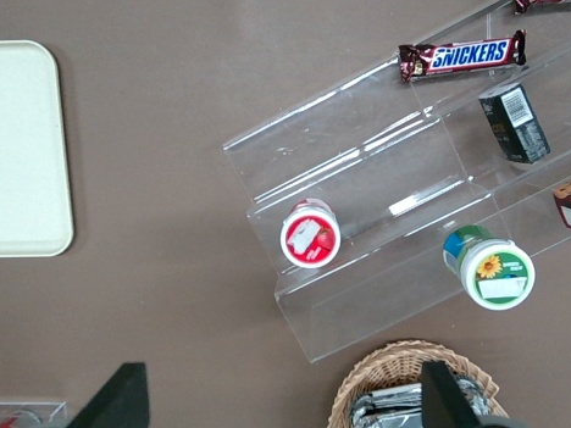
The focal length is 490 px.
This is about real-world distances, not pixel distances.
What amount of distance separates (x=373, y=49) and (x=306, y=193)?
0.598 feet

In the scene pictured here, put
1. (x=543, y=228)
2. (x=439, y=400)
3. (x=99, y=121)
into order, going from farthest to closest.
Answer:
(x=99, y=121), (x=543, y=228), (x=439, y=400)

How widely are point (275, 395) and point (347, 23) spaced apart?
0.47m

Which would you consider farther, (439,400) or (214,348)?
(214,348)

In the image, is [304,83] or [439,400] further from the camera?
[304,83]

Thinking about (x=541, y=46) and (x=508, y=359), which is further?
(x=508, y=359)

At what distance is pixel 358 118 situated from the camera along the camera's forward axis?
55.3 centimetres

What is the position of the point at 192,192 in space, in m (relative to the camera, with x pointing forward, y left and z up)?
(0.588, 0.111, 0.027)

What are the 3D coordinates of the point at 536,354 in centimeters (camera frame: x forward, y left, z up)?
(59.8, -31.6, -17.7)

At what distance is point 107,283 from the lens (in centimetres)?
61.8

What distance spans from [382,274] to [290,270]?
10.6 cm

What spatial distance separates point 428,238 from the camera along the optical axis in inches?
20.99

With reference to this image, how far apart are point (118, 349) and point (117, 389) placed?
552 millimetres

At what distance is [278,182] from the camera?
574mm

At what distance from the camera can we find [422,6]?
52.8 cm

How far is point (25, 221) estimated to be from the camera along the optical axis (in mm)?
608

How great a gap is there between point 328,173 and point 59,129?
0.32 meters

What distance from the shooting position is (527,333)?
59.3 centimetres

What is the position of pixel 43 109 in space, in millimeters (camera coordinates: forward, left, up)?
(579, 278, 122)

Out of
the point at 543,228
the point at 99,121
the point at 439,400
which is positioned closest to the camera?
the point at 439,400

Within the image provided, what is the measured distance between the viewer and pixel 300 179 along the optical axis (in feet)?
1.87

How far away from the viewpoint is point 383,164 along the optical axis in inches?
22.15

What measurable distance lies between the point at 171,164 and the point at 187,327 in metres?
0.21
